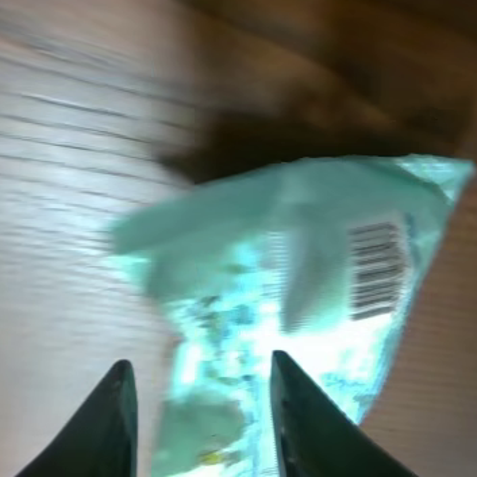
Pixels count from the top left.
Which way and how far, horizontally and vertically, to line the fingers up with the mint-green pouch? Use a full sentence.
For a straight-on approach to the mint-green pouch, shift the end effector 20 millimetres to the right and 25 millimetres up.
What planar nudge makes the fingers point straight at the barcode seen at x=379, y=256? Use a full sentence.
In the wrist camera view, aligning the jaws with the barcode seen at x=379, y=256 takes a move of 42 millimetres to the right and 26 millimetres up.
With 28 millimetres more along my pointing direction, would I still be short of the mint-green pouch?
no
How far in the gripper's pointing direction does the barcode seen at x=379, y=256 lie beyond the fingertips? Use a full sentence.
The approach-axis offset between the TCP and the barcode seen at x=379, y=256 is 15 millimetres.
